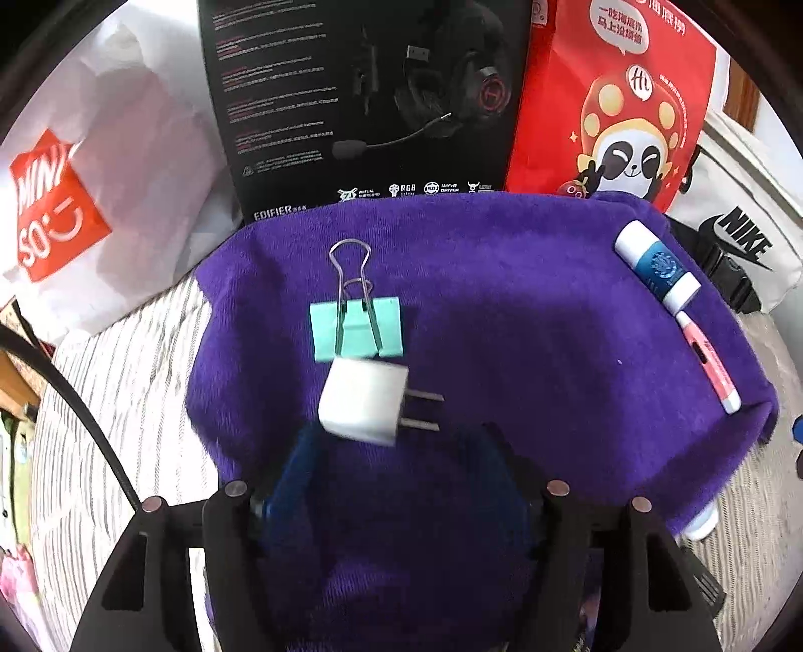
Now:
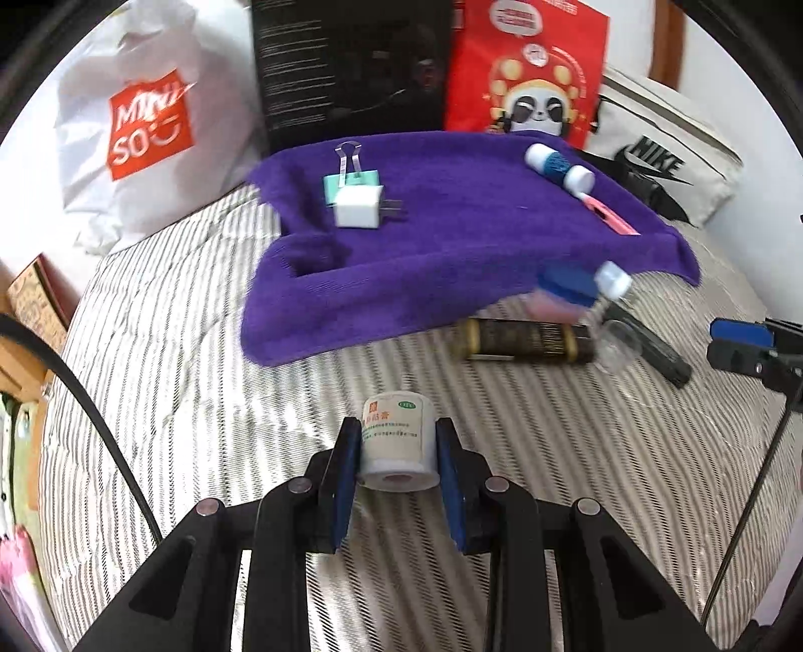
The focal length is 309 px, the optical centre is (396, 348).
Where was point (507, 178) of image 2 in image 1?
[594, 284]
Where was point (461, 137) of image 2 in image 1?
[536, 203]
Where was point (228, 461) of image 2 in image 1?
out of view
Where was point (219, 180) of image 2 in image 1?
[171, 258]
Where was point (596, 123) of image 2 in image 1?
[687, 180]
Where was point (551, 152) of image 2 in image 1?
[652, 241]
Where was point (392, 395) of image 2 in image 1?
out of view
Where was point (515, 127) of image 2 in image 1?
[602, 184]
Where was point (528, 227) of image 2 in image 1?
[622, 415]
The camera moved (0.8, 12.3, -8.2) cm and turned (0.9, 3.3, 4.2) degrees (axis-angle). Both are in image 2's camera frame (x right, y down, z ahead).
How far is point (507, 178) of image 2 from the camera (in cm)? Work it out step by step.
Same point in image 1: (594, 284)
Lens distortion: too large to triangulate
Estimated depth ~ 26.7 cm
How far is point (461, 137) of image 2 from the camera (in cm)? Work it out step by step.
Same point in image 1: (536, 203)
Lens distortion: too large to triangulate
Estimated depth ~ 26.7 cm
